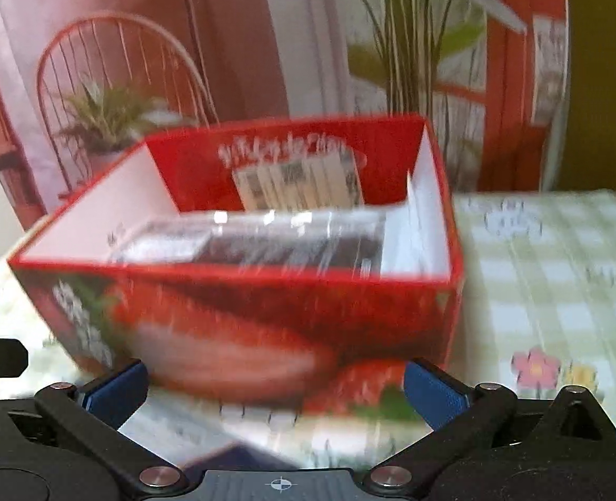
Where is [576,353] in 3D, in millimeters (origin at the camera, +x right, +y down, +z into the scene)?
(222, 80, 259)

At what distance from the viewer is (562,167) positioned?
0.492 metres

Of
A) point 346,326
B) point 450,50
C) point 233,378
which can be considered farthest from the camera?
point 450,50

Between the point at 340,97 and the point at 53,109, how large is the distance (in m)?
0.555

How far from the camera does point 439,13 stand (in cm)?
42.5

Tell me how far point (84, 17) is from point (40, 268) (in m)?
0.517

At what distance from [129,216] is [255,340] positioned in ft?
0.801

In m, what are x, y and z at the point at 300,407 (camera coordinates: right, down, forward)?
(-0.004, 0.107, 0.254)

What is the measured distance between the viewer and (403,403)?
226 mm

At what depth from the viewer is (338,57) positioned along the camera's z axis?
1.632ft

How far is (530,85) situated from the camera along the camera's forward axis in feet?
1.402

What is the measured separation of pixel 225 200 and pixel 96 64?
0.382 meters

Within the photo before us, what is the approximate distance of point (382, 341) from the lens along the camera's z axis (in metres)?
0.194

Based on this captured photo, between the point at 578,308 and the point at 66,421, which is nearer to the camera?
the point at 66,421

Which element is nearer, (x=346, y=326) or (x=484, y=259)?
(x=346, y=326)

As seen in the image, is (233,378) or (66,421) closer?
(66,421)

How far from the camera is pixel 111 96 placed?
1.879ft

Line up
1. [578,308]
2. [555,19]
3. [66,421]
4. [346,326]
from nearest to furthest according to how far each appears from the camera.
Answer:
[66,421] → [346,326] → [578,308] → [555,19]

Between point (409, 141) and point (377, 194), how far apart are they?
6.6cm

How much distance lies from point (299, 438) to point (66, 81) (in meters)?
0.704

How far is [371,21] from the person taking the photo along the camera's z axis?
1.493ft

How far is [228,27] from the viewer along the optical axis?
47.9cm

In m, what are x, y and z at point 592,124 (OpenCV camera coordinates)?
(0.426, -0.192, 0.450)
